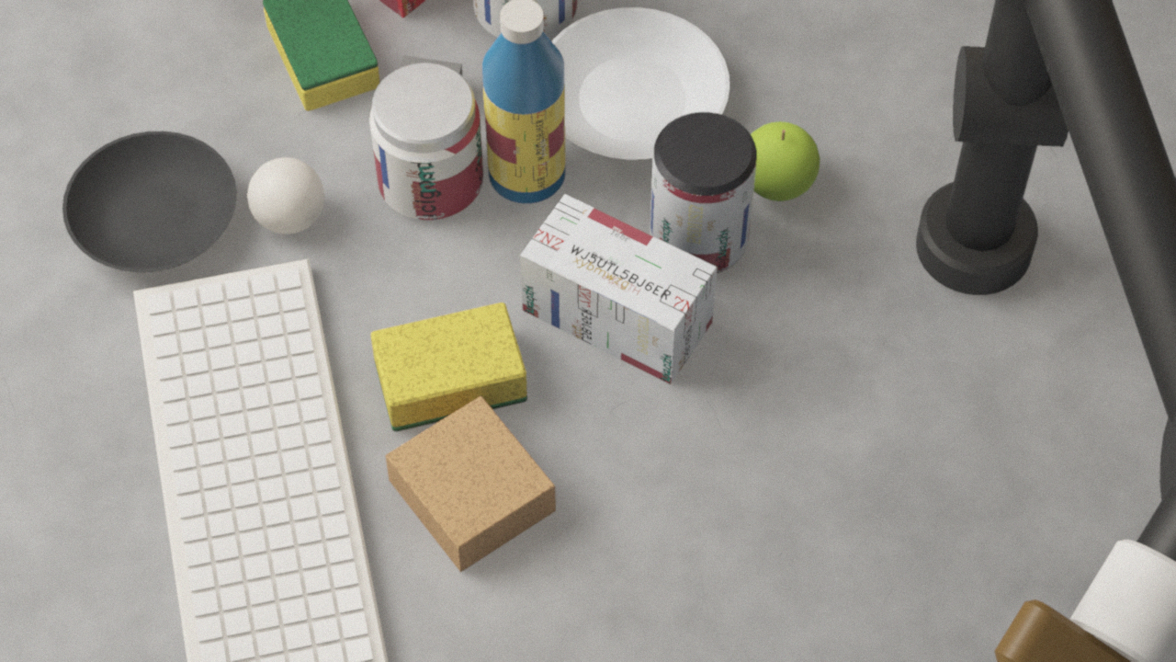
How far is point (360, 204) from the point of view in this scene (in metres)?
1.745

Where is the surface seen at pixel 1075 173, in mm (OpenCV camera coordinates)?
(373, -121, 1762)

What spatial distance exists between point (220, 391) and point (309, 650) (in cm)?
21.5

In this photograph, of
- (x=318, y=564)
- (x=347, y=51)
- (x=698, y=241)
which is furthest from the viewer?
(x=347, y=51)

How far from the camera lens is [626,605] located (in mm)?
1567

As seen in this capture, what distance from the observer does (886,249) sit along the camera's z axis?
5.656 feet

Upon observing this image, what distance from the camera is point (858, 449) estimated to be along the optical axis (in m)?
1.632

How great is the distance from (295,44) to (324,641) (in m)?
0.501

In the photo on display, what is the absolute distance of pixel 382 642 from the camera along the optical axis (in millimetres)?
1537

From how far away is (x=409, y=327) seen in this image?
1.640 meters

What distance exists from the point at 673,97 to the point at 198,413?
45.1cm

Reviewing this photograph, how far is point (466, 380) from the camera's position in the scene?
1617mm

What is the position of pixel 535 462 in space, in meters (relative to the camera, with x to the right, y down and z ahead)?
(-0.036, 0.090, 1.583)

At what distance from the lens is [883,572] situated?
1580 millimetres

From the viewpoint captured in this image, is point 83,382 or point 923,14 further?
point 923,14

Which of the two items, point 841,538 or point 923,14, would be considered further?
point 923,14

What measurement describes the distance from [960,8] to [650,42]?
0.834 ft
